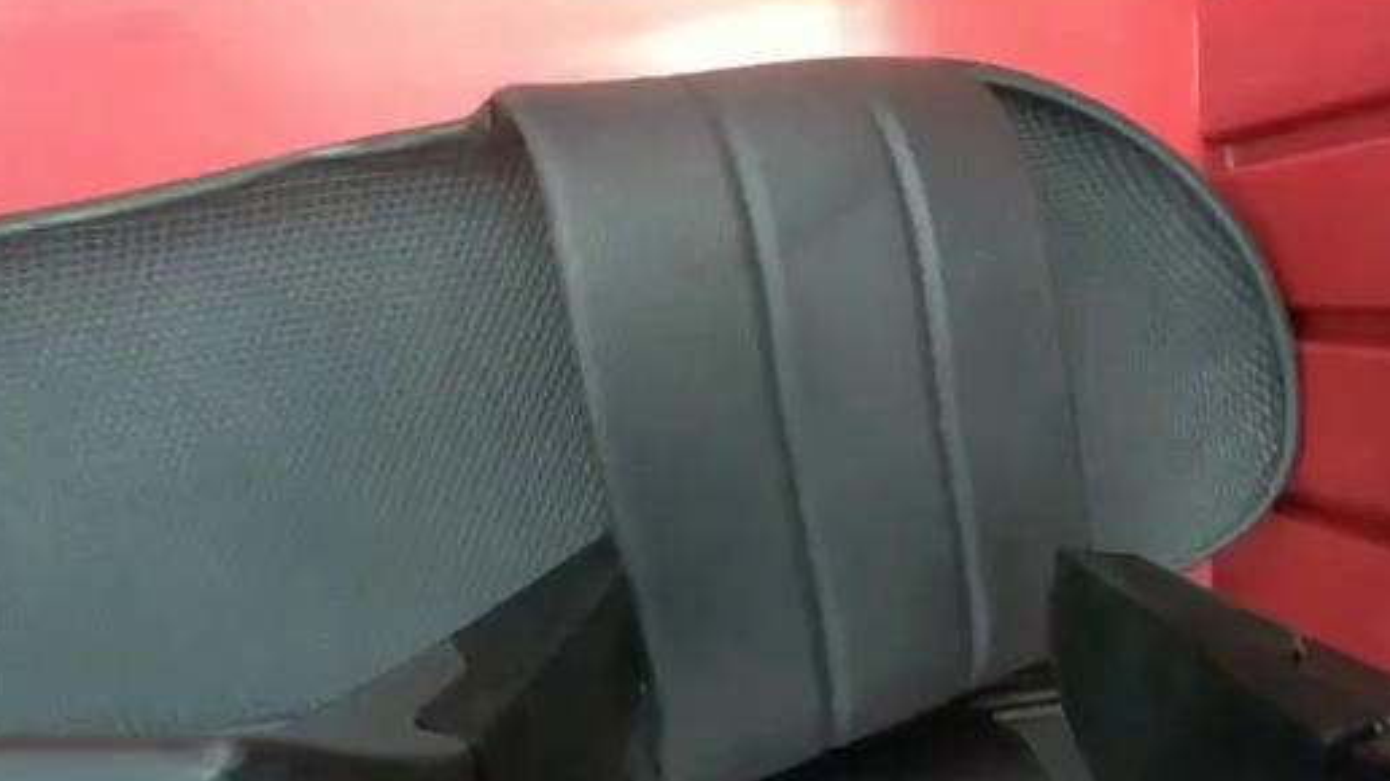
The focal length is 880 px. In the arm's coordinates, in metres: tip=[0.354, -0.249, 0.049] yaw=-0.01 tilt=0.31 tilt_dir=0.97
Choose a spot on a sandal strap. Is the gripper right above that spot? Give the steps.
Sandal strap: at (828, 405)
Spot straight below the gripper: (845, 555)
Offset right in the picture ≈ -0.005 m
Offset up in the picture ≈ 0.020 m
Picture right, in the arm's axes = (cos(yaw), sin(yaw)) = (cos(-0.01), sin(-0.01)) = (1.000, -0.010)
Picture up, in the arm's axes = (-sin(yaw), cos(yaw)) = (0.010, 1.000)
Move = offset right × picture right + offset up × picture up = -0.005 × (1.000, -0.010) + 0.020 × (0.010, 1.000) = (-0.005, 0.020) m
Goal = tip + move = (0.354, -0.249) + (-0.005, 0.020) = (0.349, -0.229) m
Distance to move = √((-0.005)² + 0.020²) = 0.021 m
Lined up (within 0.02 m)? 0.021 ≥ 0.02, so no
